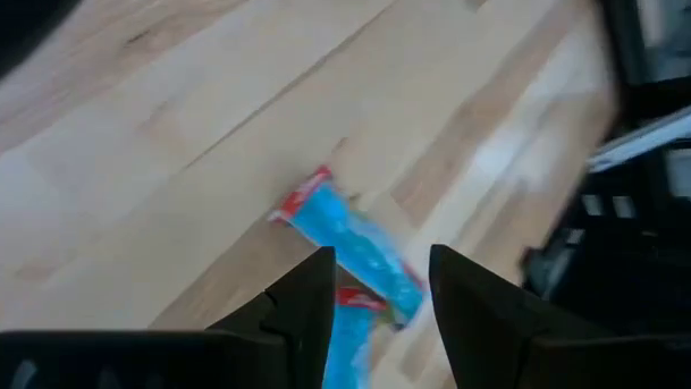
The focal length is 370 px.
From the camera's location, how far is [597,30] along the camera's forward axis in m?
0.422

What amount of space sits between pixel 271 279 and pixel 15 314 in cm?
10.8

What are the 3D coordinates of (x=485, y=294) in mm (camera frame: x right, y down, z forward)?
(28, 20, 73)

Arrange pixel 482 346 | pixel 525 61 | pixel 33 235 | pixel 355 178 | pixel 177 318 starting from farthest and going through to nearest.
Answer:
1. pixel 525 61
2. pixel 355 178
3. pixel 177 318
4. pixel 33 235
5. pixel 482 346

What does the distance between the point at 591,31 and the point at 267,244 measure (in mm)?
442

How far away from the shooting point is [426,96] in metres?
0.266

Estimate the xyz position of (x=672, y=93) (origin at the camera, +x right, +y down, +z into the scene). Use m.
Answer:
(0.387, -0.120, 0.425)

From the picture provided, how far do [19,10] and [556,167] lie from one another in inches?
16.62

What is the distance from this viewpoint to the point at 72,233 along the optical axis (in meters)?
0.154

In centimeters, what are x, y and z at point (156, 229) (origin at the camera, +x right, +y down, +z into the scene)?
(-8.8, 1.6, 17.1)

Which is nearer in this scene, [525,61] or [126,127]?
[126,127]

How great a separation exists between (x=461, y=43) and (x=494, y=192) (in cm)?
12.7

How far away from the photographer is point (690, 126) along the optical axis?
0.408 m

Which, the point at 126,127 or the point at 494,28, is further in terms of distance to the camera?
the point at 494,28

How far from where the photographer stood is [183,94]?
17.5 cm

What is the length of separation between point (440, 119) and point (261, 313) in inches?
9.46

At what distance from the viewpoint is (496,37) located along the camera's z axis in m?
0.310

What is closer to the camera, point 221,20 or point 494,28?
point 221,20

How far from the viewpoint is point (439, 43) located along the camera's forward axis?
270mm

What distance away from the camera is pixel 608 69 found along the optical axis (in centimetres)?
44.6

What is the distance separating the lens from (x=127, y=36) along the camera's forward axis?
0.161 meters

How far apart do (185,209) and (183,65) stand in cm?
6.8

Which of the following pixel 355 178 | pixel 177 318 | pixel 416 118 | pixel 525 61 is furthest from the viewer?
pixel 525 61
